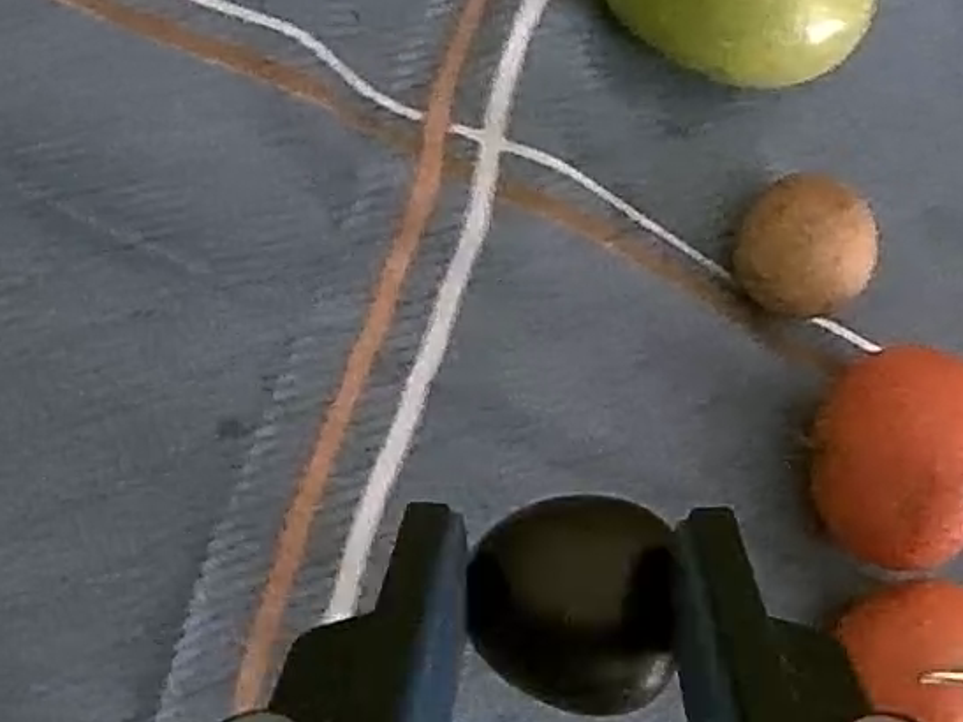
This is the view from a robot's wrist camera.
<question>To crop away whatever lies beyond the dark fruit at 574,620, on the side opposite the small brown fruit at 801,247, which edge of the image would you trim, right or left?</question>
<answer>left</answer>
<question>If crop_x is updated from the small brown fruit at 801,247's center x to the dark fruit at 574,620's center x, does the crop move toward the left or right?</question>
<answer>left</answer>
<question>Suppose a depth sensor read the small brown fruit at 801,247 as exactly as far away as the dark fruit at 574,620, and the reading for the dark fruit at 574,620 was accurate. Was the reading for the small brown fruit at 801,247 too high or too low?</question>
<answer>too low</answer>
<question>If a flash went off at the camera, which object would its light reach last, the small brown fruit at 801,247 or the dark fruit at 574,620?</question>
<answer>the small brown fruit</answer>
